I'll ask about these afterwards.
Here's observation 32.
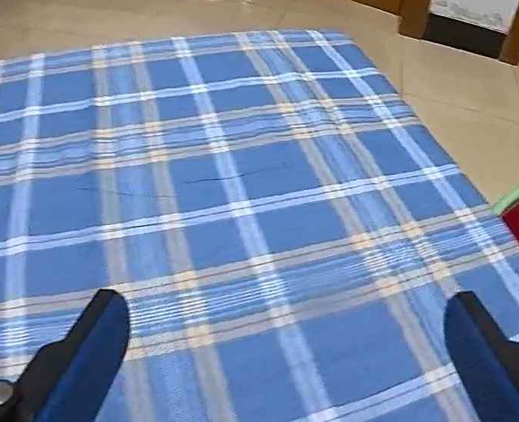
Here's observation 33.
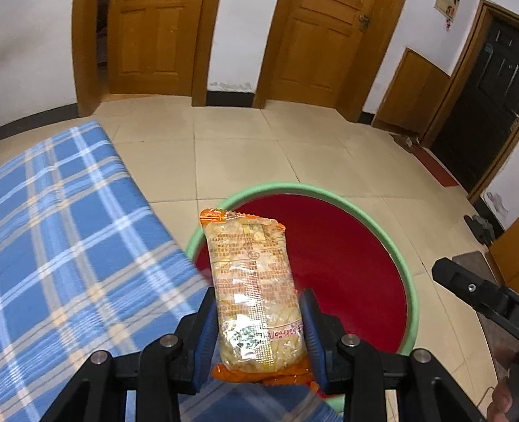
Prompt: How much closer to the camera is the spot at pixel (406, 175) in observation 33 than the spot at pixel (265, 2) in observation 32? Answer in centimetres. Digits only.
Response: 34.3

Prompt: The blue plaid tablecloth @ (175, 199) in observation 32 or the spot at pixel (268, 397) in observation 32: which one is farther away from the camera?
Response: blue plaid tablecloth @ (175, 199) in observation 32

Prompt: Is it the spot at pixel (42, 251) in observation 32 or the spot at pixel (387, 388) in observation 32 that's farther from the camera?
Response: spot at pixel (42, 251) in observation 32

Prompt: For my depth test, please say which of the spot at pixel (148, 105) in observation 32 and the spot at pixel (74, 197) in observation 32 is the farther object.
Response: spot at pixel (148, 105) in observation 32

